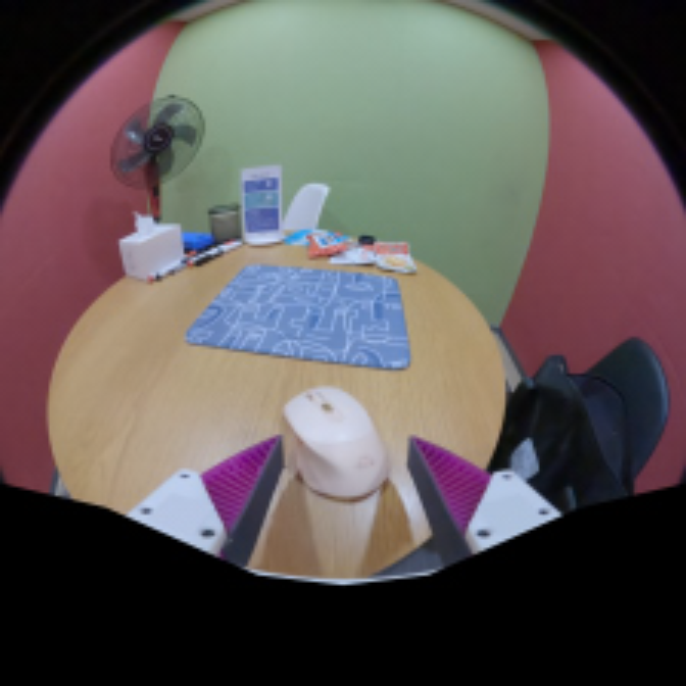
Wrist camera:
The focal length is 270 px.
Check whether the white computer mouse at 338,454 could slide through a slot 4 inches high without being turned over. yes
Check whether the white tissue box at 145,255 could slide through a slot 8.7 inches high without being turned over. yes
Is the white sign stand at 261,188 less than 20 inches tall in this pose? yes
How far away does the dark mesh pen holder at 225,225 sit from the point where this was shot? ~23 inches
